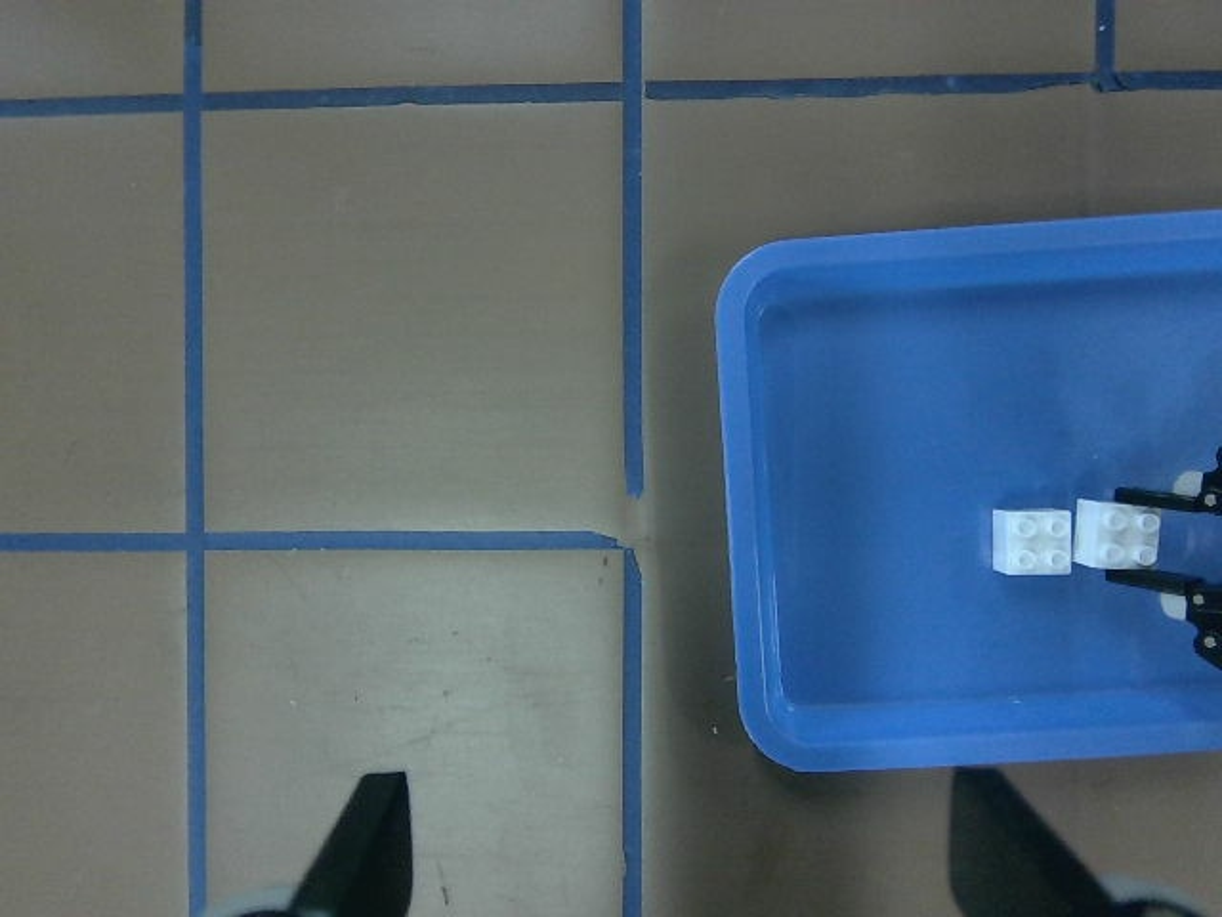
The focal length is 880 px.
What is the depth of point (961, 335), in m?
0.465
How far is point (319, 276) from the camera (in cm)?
48.4
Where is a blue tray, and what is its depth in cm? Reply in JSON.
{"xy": [923, 381], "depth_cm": 46.6}
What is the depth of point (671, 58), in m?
0.471
